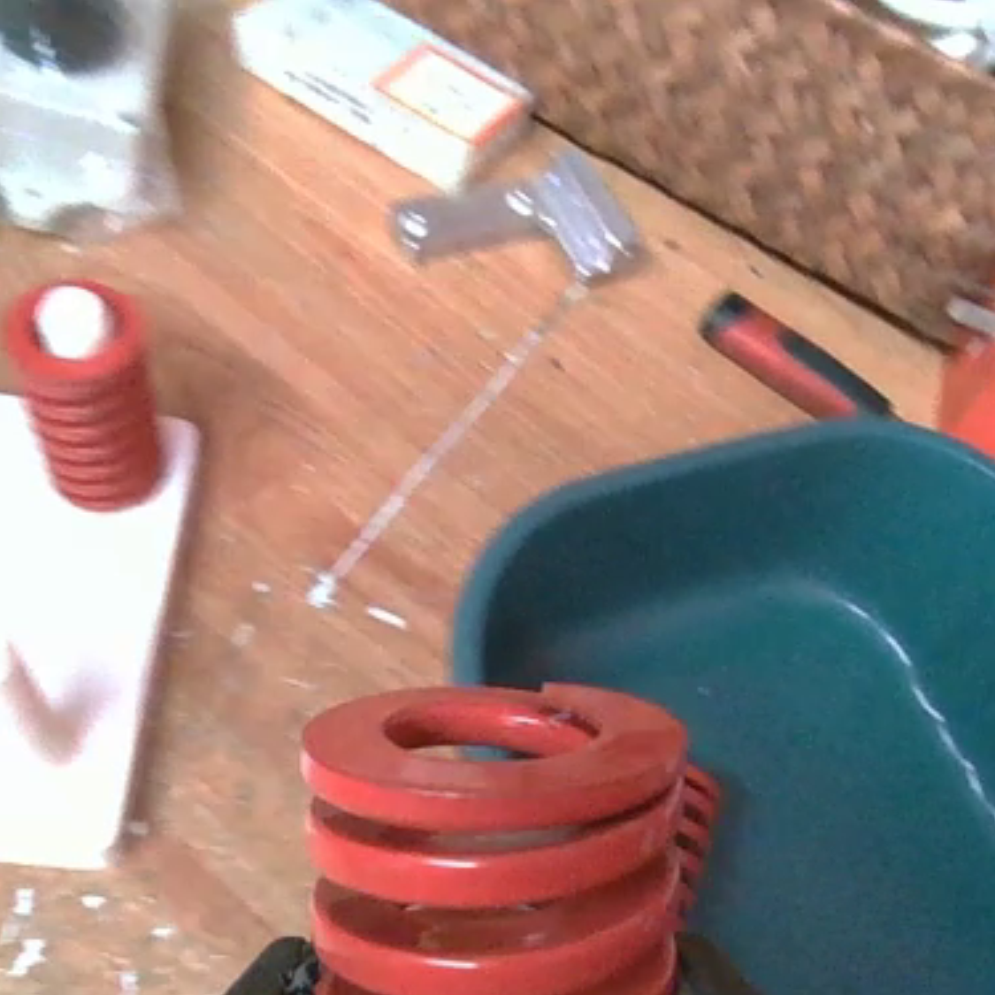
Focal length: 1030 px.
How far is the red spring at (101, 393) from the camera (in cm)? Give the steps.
Physical span ≈ 2.6 cm
Endpoints: (28, 405), (148, 387)
Span in pixels = √((148 - 28)² + (405 - 387)²) = 121 px
Distance from the camera = focal length · physical span / span in pixels = 1030 · 2.6 / 121 = 22.1 cm
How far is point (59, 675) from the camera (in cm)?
24.0
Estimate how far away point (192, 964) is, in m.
0.23
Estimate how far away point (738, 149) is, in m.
0.34
